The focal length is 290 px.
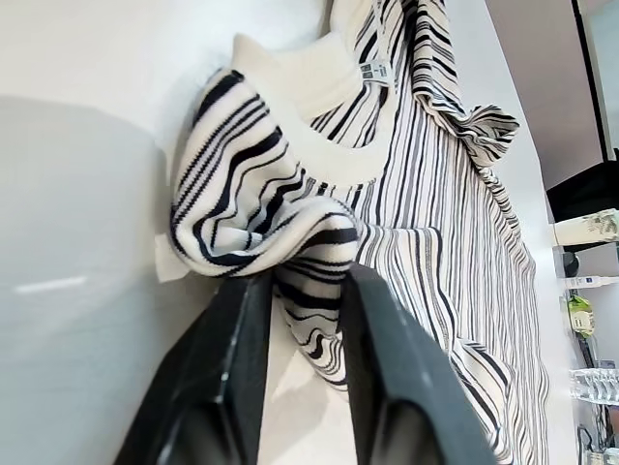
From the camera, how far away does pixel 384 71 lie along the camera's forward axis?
0.571ft

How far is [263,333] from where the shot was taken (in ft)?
0.26

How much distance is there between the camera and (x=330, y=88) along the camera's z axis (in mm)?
134

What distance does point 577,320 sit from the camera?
807mm

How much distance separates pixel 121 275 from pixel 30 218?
0.072 ft

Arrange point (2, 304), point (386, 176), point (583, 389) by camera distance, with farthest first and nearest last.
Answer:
point (583, 389)
point (386, 176)
point (2, 304)

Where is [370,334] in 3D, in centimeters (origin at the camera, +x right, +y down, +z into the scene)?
(1.3, 1.9, 6.3)

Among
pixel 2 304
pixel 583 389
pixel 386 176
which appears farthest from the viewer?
pixel 583 389

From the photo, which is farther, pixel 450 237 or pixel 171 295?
pixel 450 237

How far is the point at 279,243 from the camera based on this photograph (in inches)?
2.94

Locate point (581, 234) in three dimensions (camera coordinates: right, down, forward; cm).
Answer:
(81.2, -4.0, 87.2)

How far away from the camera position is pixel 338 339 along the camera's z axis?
99 mm

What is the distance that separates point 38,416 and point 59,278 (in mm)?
29

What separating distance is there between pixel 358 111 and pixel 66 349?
150mm

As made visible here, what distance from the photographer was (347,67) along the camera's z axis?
0.14m

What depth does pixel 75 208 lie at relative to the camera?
70 millimetres

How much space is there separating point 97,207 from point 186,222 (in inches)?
0.82

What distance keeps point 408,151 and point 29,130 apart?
0.637ft

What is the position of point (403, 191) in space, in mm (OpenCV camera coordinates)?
(59, -36, 185)

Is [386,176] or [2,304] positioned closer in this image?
[2,304]

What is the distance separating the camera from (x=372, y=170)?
15.7cm

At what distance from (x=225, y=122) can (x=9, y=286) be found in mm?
60

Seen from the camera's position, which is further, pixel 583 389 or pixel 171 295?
pixel 583 389
